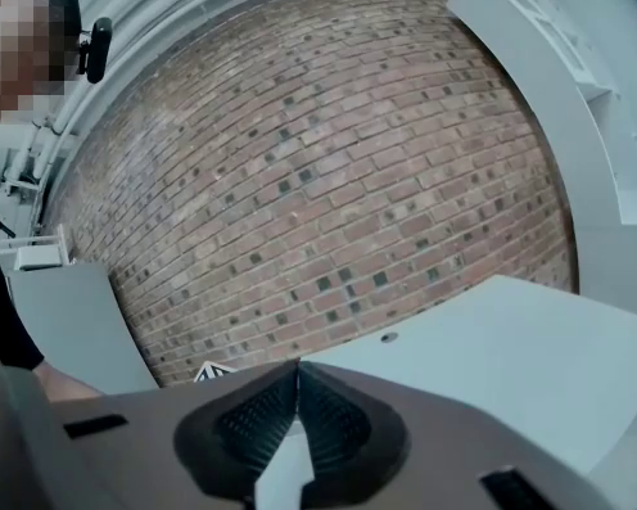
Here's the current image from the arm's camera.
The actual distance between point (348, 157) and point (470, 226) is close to 48.4 centimeters.
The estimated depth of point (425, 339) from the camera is 47.7 centimeters.
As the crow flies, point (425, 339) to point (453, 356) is 11.0 centimeters.
